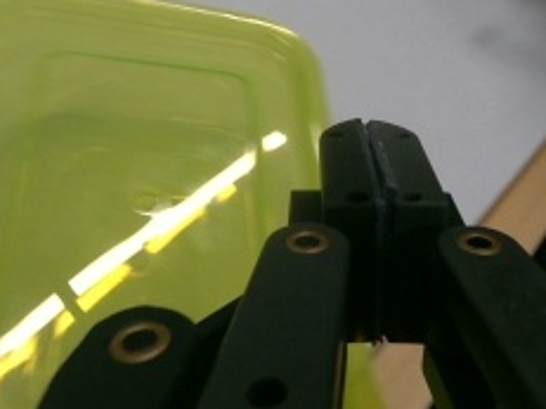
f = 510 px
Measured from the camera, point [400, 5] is 11.5 in away.
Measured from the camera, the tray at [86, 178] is 7.7 in away.
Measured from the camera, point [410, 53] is 10.7 in away.
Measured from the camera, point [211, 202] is 8.0 in away.
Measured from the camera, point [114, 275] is 7.1 in away.
